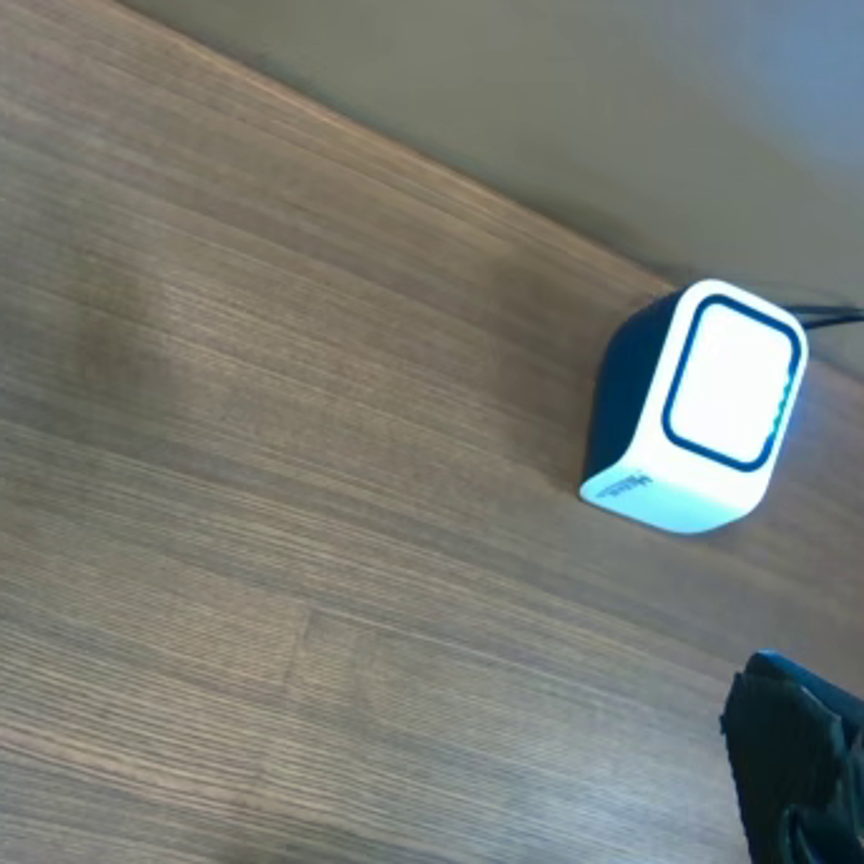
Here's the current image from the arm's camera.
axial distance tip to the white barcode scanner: 32.3cm
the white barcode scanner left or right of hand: right
